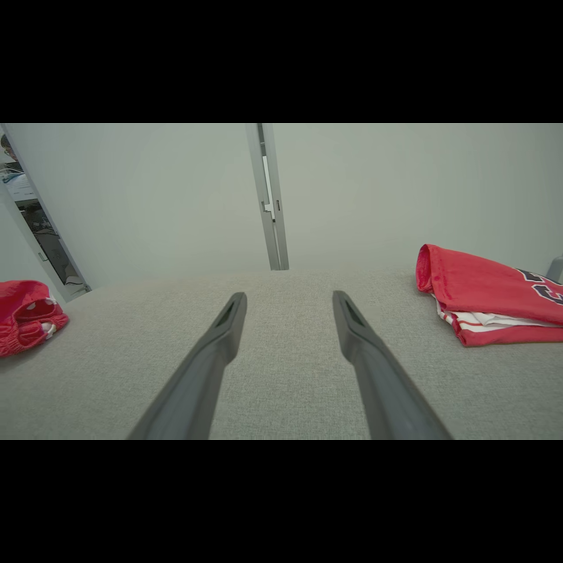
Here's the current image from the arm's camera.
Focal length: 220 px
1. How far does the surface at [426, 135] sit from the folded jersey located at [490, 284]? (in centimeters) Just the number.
52.4
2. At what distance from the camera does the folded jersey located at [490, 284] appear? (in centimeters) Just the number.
32.2
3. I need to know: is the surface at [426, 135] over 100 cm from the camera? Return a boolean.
False
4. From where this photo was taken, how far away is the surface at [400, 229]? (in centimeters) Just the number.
73.5
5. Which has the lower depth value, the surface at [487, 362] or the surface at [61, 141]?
surface at [487, 362]
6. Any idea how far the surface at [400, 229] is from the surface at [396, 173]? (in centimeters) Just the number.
17.9
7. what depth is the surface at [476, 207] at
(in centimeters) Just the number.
66.5
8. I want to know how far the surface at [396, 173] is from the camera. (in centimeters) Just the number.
66.7
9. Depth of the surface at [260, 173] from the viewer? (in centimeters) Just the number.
73.7
